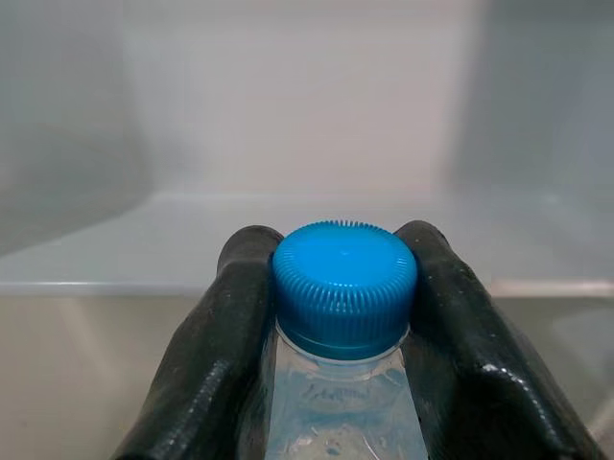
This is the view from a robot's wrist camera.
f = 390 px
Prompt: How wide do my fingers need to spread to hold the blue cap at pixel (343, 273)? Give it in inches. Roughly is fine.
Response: From the image, the width of the blue cap at pixel (343, 273) is estimated at 1 in.

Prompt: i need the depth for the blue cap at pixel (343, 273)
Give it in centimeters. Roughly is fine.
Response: The blue cap at pixel (343, 273) has a depth from the camera of 7 cm.

